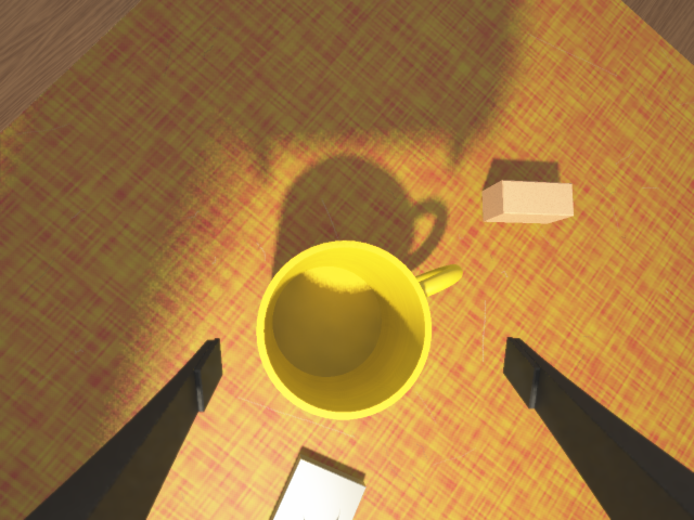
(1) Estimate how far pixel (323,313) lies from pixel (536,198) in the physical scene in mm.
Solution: around 178mm
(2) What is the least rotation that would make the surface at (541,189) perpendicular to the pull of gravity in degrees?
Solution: around 0 deg
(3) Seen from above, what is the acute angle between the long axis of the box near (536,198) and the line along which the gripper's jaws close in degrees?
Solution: around 0 deg
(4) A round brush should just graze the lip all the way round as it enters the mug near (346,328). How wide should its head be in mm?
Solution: around 85mm
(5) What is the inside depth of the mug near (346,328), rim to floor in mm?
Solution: around 91mm
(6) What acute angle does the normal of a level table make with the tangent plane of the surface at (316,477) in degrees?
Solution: around 90 deg
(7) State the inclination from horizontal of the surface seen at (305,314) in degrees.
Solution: around 0 deg
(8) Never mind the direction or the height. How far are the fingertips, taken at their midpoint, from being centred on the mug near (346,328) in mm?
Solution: around 7mm
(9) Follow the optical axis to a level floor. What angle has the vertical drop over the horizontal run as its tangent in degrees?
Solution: around 80 deg
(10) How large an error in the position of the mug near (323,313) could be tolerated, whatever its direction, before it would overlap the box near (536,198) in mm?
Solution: around 64mm
